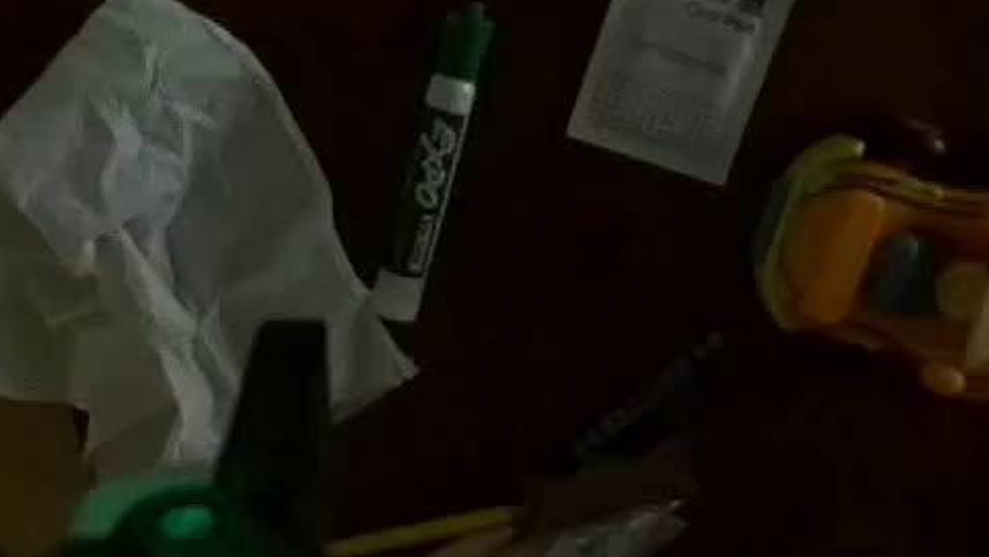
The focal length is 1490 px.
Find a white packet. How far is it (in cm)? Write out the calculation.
Location: (695, 19)
Opposite edges: (601, 32), (758, 87)
Span in the image = sqrt((758 - 601)**2 + (87 - 32)**2) = 166 px
True span ~ 6.2 cm
Distance from the camera = focal length * true span / span in the image = 1490 * 6.2 / 166 = 55.7 cm
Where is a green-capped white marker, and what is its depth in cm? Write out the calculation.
Location: (470, 25)
Opposite edges: (390, 320), (476, 4)
Span in the image = sqrt((476 - 390)**2 + (320 - 4)**2) = 327 px
True span ~ 12.2 cm
Distance from the camera = focal length * true span / span in the image = 1490 * 12.2 / 327 = 55.6 cm
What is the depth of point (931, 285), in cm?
51.3
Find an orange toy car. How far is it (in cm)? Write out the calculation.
Location: (947, 273)
Opposite edges: (894, 350), (982, 146)
Span in the image = sqrt((982 - 894)**2 + (350 - 146)**2) = 222 px
True span ~ 8.0 cm
Distance from the camera = focal length * true span / span in the image = 1490 * 8.0 / 222 = 53.7 cm
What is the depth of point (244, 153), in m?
0.553
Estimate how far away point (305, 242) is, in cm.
55.4
